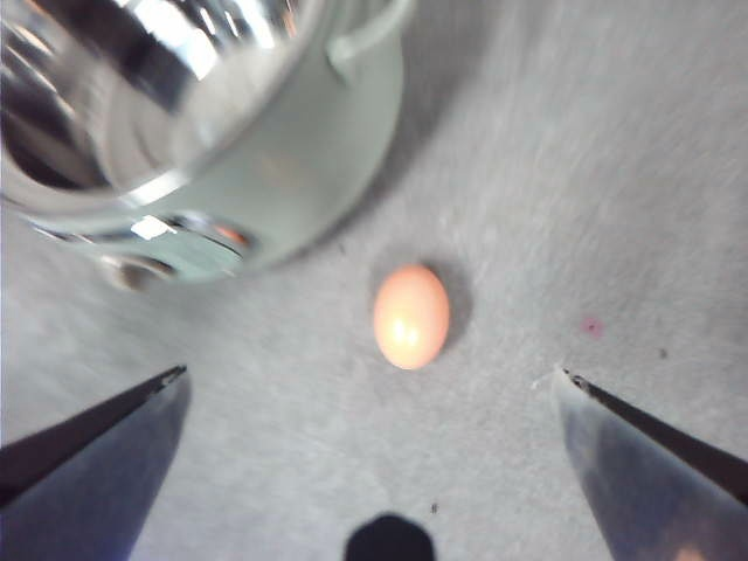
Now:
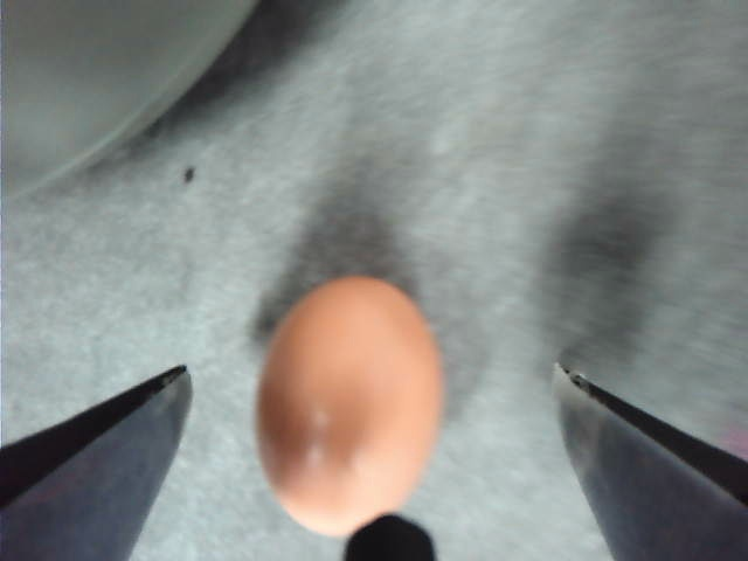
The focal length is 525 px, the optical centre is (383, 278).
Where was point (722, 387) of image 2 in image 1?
[579, 302]
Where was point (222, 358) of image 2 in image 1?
[357, 325]
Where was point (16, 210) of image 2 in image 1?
[270, 275]
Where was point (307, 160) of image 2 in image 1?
[390, 237]
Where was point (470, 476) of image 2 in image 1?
[474, 363]
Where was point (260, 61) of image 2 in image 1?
[369, 204]
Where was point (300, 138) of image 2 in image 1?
[387, 229]
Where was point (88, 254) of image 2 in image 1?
[299, 289]
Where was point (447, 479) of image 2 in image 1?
[463, 367]
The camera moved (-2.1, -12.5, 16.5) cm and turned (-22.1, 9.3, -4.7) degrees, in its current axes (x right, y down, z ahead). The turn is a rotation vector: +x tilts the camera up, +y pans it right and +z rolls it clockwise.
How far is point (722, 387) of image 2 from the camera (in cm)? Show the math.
Match in image 1: (579, 302)
Lens distortion: small
Without the rotation = (579, 302) rotated by (22.1, -9.3, 4.7) degrees = (499, 109)
Disparity in y = 109 − 387 = -278 px
Pixels from centre = 109 − 278 = -169 px
Depth = (focal length × move down − pixels from centre × move ahead) ÷ disparity = (525 × (-12.5) − (-169) × 16.5) ÷ (-278) = (-6562.5 − (-2788.5)) ÷ (-278) = -3774 ÷ (-278) = 13.6 cm
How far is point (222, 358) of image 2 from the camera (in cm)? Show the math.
Match in image 1: (357, 325)
Lens distortion: small
Without the rotation = (357, 325) rotated by (22.1, -9.3, 4.7) degrees = (271, 110)
Disparity in y = 110 − 358 = -248 px
Pixels from centre = 110 − 278 = -168 px
Depth = (focal length × move down − pixels from centre × move ahead) ÷ disparity = (525 × (-12.5) − (-168) × 16.5) ÷ (-248) = (-6562.5 − (-2772)) ÷ (-248) = -3790.5 ÷ (-248) = 15.3 cm
